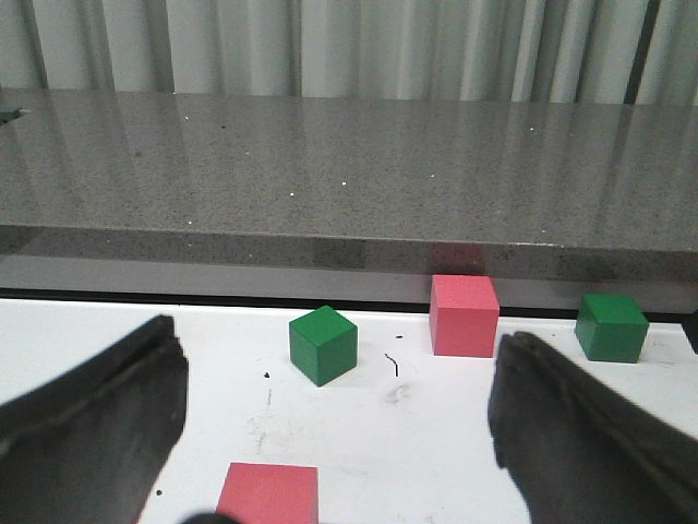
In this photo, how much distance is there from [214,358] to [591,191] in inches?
19.78

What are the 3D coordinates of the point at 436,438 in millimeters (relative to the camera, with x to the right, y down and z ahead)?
(73, 169, 453)

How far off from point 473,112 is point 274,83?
1.390 feet

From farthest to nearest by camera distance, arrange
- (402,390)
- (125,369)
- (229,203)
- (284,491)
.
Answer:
(229,203) > (402,390) > (284,491) > (125,369)

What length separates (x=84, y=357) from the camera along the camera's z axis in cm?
54.3

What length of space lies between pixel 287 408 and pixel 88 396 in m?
0.424

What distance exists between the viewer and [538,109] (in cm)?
104.7

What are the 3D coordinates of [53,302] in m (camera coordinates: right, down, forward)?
(-0.342, 0.075, 0.623)

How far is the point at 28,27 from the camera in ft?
3.762

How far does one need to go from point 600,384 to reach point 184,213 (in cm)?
58.3

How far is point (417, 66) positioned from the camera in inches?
43.40

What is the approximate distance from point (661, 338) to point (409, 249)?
0.283m

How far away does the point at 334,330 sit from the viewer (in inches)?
19.74

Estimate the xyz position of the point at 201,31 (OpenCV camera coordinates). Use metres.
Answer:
(-0.301, -0.418, 1.091)

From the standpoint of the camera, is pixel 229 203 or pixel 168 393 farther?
pixel 229 203

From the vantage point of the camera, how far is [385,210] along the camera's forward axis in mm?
633

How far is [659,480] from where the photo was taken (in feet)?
0.220

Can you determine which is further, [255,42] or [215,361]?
[255,42]

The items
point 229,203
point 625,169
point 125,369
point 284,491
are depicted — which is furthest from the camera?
point 625,169

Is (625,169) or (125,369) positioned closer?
(125,369)

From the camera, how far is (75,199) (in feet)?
2.134

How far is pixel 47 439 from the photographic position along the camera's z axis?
69mm

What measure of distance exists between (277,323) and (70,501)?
1.706 ft
